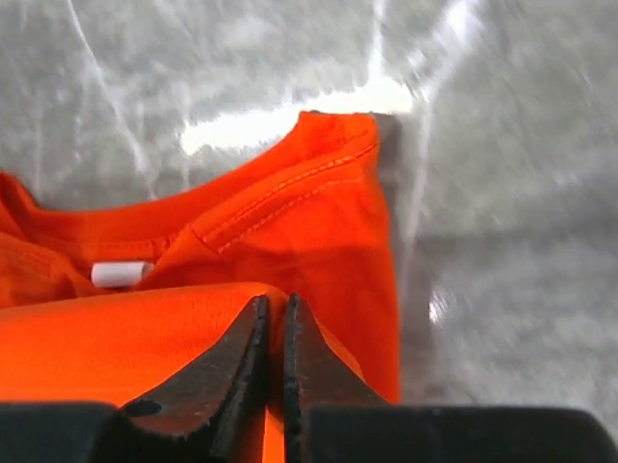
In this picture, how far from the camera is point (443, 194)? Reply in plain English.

The camera is 188 mm from point (443, 194).

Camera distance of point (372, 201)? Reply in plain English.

191 mm, roughly.

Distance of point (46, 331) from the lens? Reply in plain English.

Point (46, 331) sits about 187 mm away.

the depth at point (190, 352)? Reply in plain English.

173 mm.

